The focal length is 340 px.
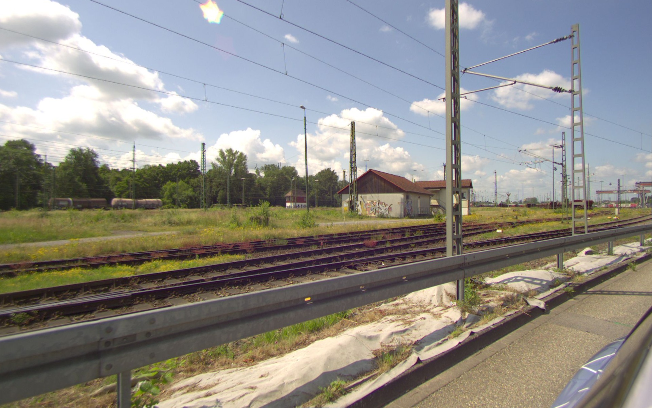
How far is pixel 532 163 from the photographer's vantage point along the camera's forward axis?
3496cm

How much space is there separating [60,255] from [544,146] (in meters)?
38.1

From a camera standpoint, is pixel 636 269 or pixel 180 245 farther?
pixel 180 245

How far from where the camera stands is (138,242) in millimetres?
13445

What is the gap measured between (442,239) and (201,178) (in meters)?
51.1

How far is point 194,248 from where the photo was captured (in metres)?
13.3

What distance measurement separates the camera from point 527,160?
35253 millimetres

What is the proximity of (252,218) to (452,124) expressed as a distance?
1764 cm

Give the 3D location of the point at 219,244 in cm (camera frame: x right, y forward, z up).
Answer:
(-438, 1449, -185)

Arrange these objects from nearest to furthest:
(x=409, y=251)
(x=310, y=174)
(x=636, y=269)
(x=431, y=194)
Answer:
(x=636, y=269) < (x=409, y=251) < (x=310, y=174) < (x=431, y=194)

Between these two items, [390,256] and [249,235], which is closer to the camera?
[390,256]

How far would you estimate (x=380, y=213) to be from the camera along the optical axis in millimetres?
45520

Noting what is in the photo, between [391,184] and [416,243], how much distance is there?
3079cm

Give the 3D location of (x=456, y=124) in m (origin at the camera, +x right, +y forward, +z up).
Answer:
(2.44, 6.08, 1.30)

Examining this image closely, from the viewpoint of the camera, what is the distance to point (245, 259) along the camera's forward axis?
1110 centimetres

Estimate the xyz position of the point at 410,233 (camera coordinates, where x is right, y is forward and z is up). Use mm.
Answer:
(5181, 19570, -1877)

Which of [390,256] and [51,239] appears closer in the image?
[390,256]

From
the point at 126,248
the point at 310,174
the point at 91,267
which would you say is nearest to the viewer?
the point at 91,267

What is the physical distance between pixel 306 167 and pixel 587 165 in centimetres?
3019

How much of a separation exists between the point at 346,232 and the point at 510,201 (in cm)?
6550

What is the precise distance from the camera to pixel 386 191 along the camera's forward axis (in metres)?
45.3

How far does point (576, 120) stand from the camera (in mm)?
11062

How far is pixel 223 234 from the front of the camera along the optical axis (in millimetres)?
18365
